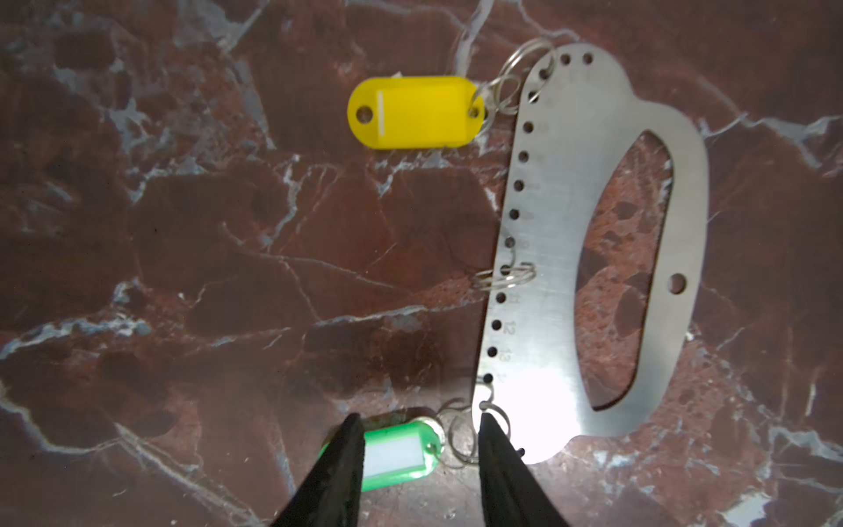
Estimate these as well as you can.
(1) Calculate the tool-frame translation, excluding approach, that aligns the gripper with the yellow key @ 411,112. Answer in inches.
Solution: Left 0.1 inches; up 3.4 inches.
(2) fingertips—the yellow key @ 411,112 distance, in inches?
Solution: About 4.0 inches.
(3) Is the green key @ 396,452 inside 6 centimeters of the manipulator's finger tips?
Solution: Yep.
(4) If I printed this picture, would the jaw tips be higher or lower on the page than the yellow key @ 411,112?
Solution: Lower.
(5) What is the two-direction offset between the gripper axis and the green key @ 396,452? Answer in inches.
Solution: Left 0.3 inches; down 1.0 inches.
